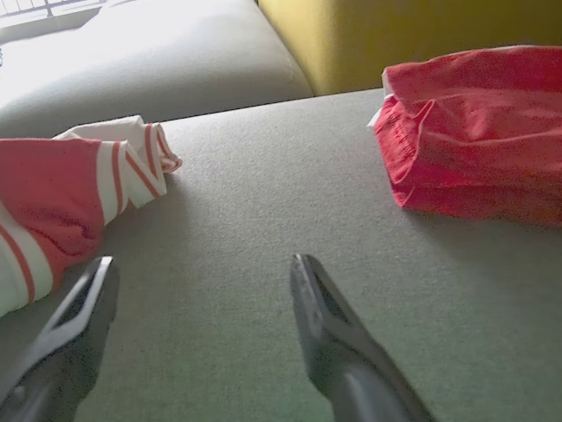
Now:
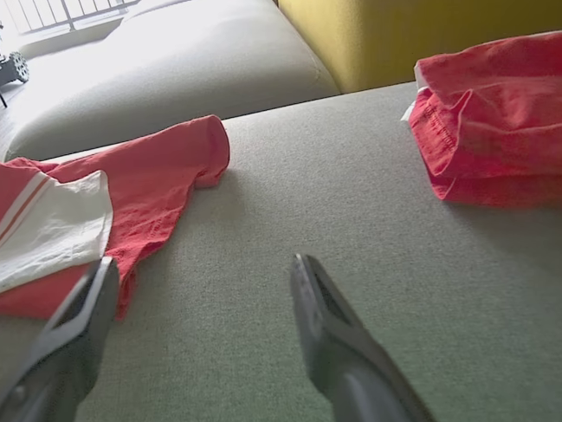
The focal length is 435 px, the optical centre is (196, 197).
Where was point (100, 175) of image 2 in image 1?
moved
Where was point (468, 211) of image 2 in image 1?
[425, 219]
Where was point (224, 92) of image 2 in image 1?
[199, 88]
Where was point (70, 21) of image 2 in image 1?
[48, 6]
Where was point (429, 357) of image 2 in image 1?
hidden
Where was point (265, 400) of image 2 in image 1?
[217, 403]
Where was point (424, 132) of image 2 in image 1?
[388, 139]
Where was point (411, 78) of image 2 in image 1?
[380, 84]
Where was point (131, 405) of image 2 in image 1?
[82, 406]
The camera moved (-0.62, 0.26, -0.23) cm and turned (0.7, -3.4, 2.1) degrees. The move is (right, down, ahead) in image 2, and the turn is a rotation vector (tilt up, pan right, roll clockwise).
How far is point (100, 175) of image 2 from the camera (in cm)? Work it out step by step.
Same point in image 1: it moved, so can't triangulate
Depth by eye: about 34.9 cm
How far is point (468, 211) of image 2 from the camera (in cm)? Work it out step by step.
Same point in image 1: (425, 219)
Lens distortion: small
Without the rotation = (425, 219) rotated by (-0.7, 3.4, -2.1) degrees = (460, 216)
Shift in x = 460 - 468 = -8 px, too small to triangulate
Depth by eye: about 24.1 cm
